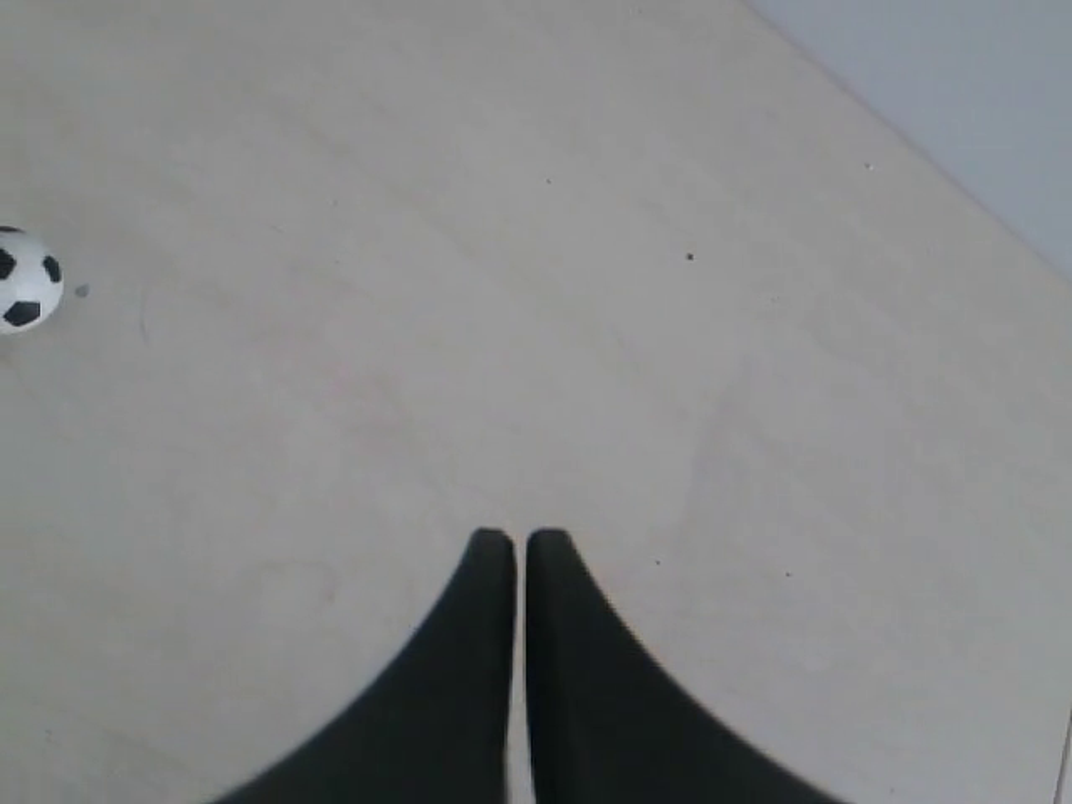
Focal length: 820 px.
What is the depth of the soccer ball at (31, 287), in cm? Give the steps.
Real size ≈ 3.1 cm
Endpoints: (31, 233), (31, 329)
Size in the image = 329 − 233 = 96 px
Distance from the camera = focal length × real size ÷ size in the image = 820 × 3.1 ÷ 96 = 26.5 cm
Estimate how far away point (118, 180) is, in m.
0.313
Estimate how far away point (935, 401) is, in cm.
44.8
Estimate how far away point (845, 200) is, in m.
0.464
